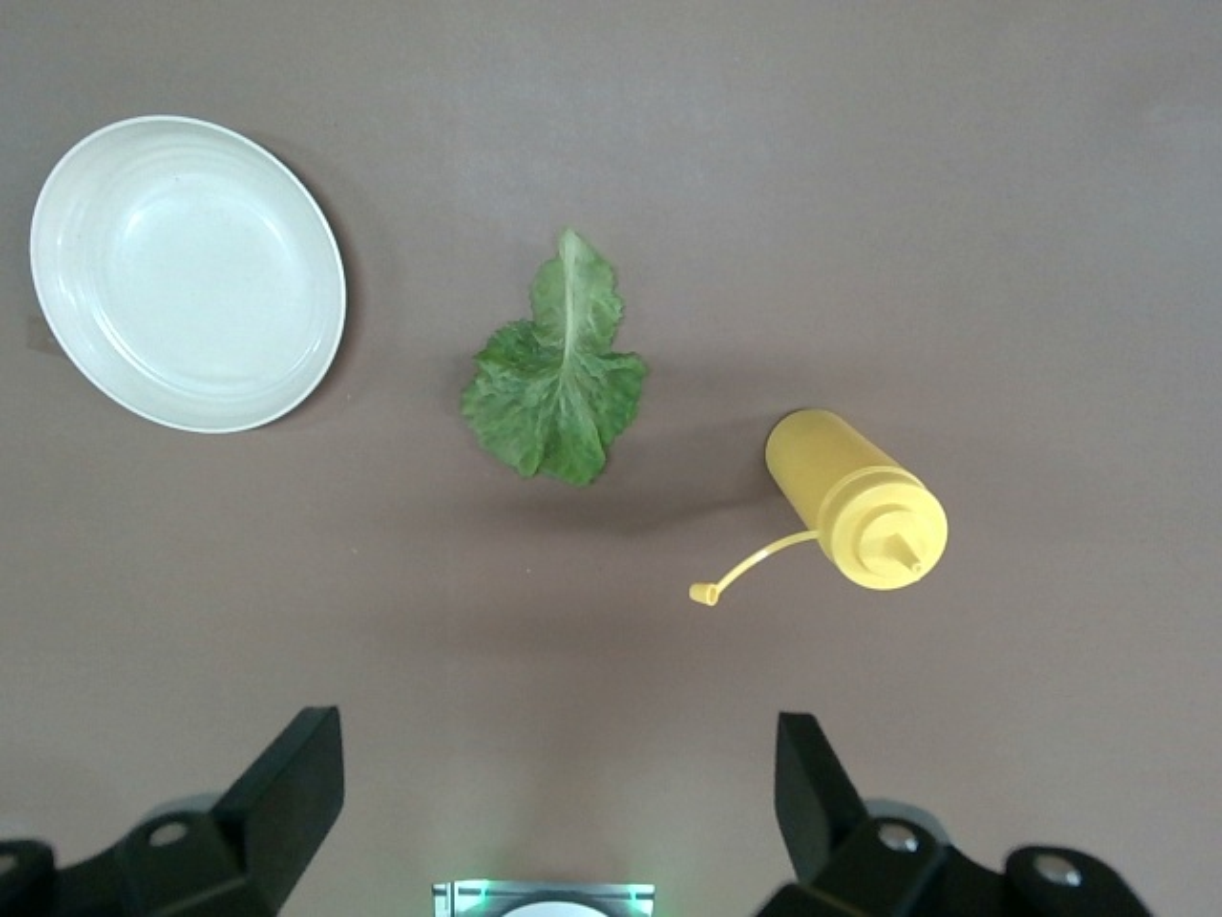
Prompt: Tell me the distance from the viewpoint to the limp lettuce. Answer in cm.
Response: The limp lettuce sits about 50.4 cm away.

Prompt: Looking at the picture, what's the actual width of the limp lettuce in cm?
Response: Best guess: 10.9 cm.

